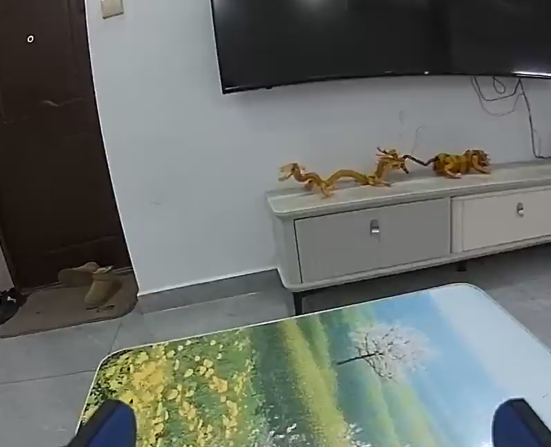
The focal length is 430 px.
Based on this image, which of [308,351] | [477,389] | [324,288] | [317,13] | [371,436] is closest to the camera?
[371,436]

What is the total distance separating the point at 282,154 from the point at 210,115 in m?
0.312

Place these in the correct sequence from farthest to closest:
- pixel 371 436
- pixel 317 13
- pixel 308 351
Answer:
pixel 317 13 > pixel 308 351 > pixel 371 436

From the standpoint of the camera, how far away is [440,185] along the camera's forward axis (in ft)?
4.813

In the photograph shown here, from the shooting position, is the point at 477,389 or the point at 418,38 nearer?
the point at 477,389

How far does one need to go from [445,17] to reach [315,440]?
1.649m

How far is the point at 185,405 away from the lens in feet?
1.485

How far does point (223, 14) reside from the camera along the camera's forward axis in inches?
54.29

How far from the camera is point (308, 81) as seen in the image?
4.921 ft

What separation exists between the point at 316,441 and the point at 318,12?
144.5 centimetres

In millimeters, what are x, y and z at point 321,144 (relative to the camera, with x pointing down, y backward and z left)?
(-309, -1623, -174)

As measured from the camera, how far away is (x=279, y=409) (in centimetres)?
42.5

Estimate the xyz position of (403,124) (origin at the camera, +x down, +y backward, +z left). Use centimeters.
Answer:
(-40.9, -163.9, -50.7)

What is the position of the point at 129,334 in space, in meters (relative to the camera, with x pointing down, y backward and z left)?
(0.424, -1.578, 0.589)

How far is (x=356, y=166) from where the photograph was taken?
1663 mm

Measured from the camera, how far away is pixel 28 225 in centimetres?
213.8

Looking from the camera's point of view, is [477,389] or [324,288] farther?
[324,288]

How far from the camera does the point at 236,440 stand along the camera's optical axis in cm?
38.7

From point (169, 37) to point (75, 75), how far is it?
84.5 centimetres

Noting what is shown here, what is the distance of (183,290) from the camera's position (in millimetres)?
1714

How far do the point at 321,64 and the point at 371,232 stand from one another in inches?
25.23

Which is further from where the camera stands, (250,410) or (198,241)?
(198,241)

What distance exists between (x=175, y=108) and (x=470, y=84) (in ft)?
3.979
